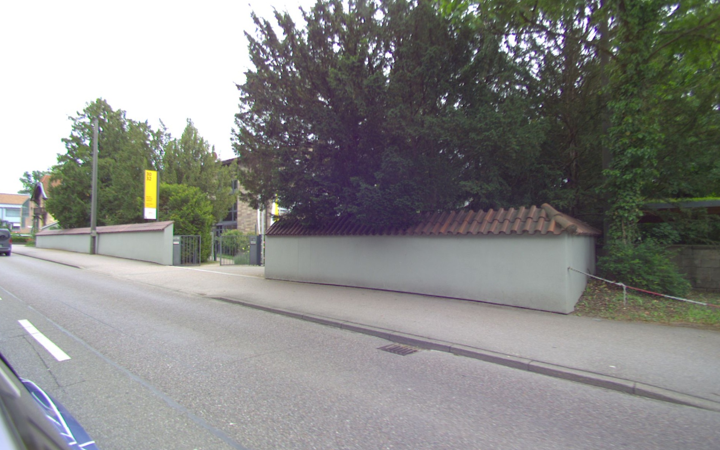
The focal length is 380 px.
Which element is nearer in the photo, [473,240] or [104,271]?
[473,240]

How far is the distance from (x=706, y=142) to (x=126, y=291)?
15534 millimetres

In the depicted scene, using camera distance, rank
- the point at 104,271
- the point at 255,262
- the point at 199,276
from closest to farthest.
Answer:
the point at 199,276 < the point at 104,271 < the point at 255,262

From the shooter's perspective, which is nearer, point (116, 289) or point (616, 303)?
point (616, 303)

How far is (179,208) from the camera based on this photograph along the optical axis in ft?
69.7

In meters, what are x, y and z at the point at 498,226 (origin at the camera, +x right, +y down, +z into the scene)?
(2.86, 0.03, 7.85)

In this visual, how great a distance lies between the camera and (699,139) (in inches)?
405

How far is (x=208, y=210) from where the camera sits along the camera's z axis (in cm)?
2233

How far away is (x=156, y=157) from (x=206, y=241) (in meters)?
7.89

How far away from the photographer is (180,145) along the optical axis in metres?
24.5

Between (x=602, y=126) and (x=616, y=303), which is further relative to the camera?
(x=602, y=126)

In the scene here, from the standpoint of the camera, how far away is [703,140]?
33.4 ft

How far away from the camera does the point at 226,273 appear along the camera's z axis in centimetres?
1631

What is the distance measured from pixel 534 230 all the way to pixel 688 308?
12.6ft

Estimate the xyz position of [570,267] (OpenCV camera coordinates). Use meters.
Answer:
(3.87, 0.75, 7.00)

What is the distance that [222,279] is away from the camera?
13.6m

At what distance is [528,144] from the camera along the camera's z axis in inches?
311

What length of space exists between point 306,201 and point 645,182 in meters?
8.72

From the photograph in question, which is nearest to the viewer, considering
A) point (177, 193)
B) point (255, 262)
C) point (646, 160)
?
point (646, 160)

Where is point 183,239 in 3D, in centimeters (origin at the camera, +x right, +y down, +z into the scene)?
(-975, 77, 2090)

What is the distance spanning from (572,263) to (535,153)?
2327mm

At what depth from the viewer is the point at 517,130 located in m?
7.45

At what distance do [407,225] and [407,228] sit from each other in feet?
0.28
